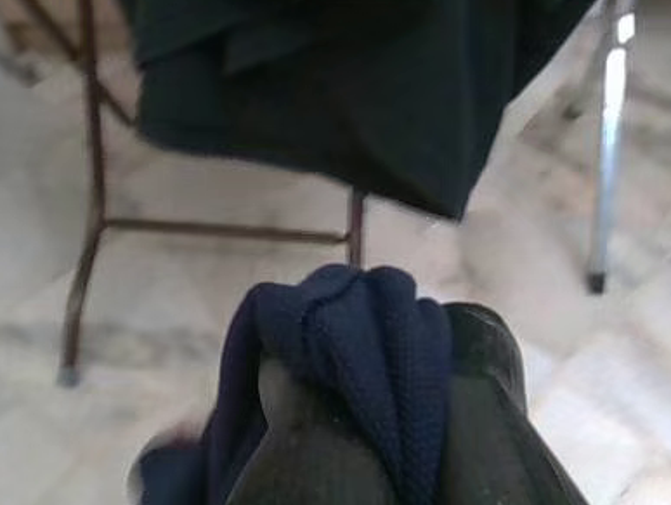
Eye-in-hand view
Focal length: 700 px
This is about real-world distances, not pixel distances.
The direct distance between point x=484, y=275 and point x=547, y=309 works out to 4.2 inches.
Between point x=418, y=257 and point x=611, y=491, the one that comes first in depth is point x=611, y=491.
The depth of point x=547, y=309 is 39.7 inches.
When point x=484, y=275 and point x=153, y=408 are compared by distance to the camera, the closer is point x=153, y=408.
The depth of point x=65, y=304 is 41.1 inches.
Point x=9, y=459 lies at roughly 34.1 inches from the camera.
